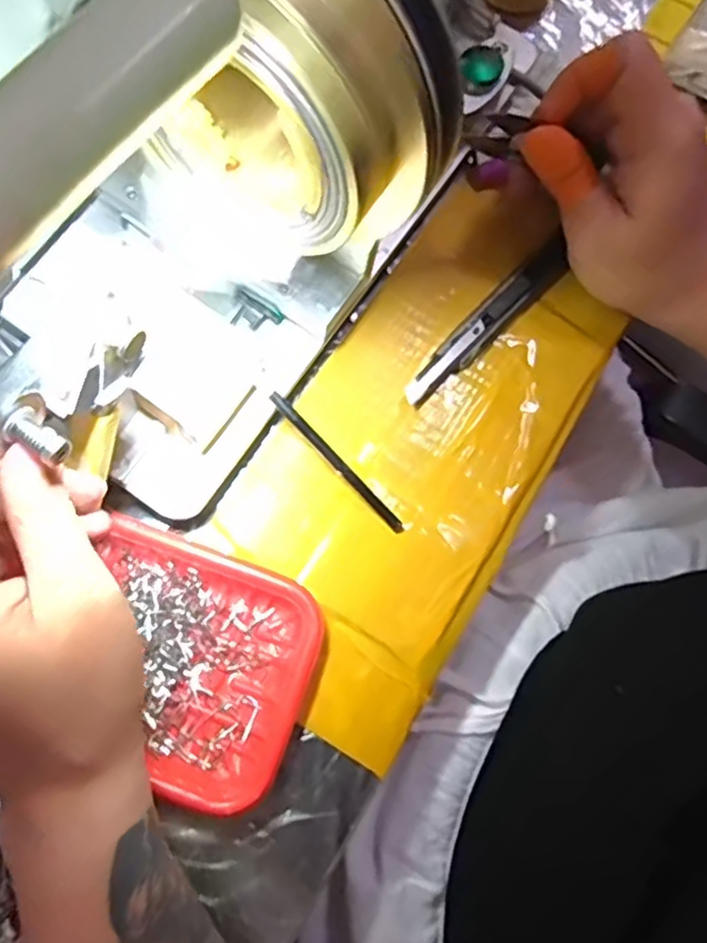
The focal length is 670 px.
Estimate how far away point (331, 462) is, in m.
0.322
